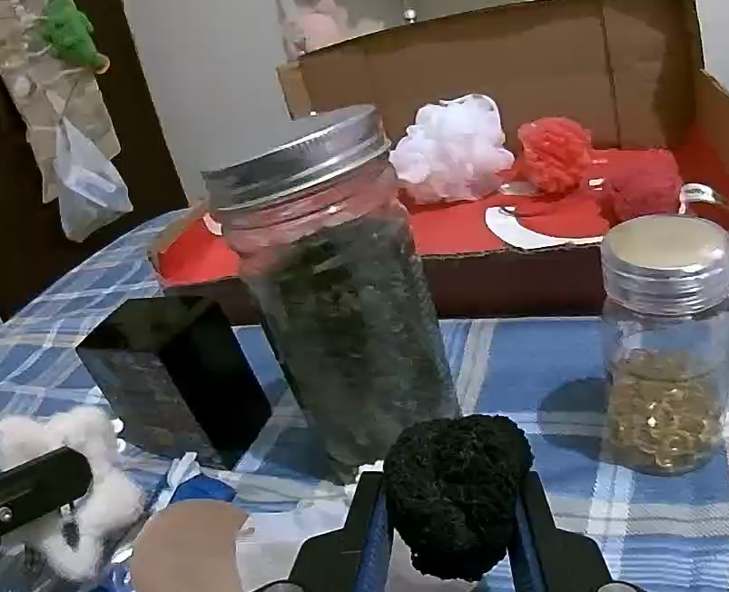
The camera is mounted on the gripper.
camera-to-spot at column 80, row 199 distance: 132.6 cm.
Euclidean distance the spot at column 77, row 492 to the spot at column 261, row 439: 9.3 cm.
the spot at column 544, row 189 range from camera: 38.1 cm.
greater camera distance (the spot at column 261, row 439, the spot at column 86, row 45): The spot at column 86, row 45.
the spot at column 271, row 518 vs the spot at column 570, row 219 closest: The spot at column 271, row 518.
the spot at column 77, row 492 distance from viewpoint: 17.1 cm.
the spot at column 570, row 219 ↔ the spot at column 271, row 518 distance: 26.4 cm.
